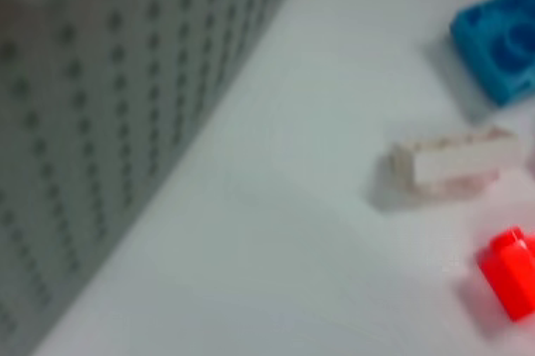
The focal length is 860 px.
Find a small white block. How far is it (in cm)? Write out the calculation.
Position in the image: (466, 162)
Edge pixels: (397, 174), (521, 152)
Size in the image = √((521 − 397)² + (174 − 152)²) = 126 px
Physical size ≈ 3.5 cm
Distance = focal length × physical size ÷ size in the image = 860 × 3.5 ÷ 126 = 23.9 cm
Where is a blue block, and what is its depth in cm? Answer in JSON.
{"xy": [520, 42], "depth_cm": 26.5}
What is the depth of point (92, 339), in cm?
23.5
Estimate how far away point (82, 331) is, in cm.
23.6
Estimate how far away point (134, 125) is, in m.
0.175
